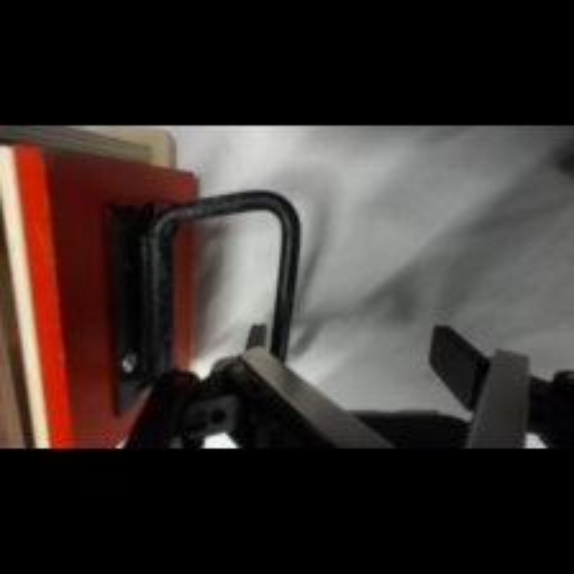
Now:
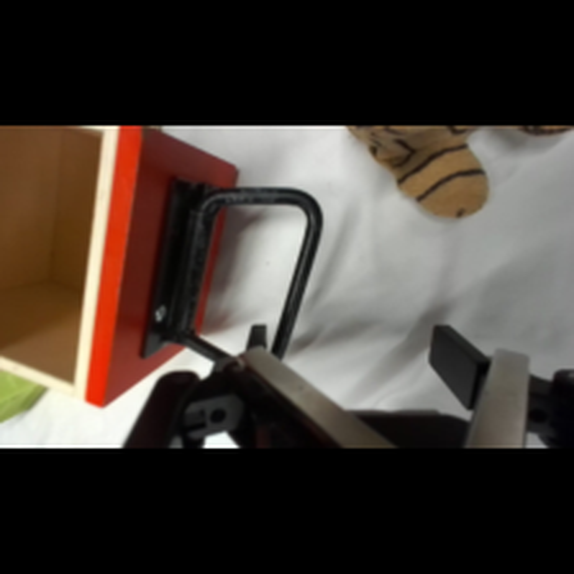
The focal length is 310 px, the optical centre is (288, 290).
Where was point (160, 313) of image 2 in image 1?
moved
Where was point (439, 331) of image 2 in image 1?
on the gripper
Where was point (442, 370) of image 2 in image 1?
on the gripper
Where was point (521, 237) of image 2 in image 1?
out of view
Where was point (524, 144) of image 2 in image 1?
out of view
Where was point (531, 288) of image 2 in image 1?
out of view
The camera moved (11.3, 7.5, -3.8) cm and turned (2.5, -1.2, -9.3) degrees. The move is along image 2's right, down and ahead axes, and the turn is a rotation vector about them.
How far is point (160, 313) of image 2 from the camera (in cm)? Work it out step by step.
Same point in image 1: it moved, so can't triangulate
Depth ≈ 14.6 cm
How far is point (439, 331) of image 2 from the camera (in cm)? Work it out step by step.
Same point in image 1: it moves with the camera, so can't triangulate
Depth ≈ 14.1 cm
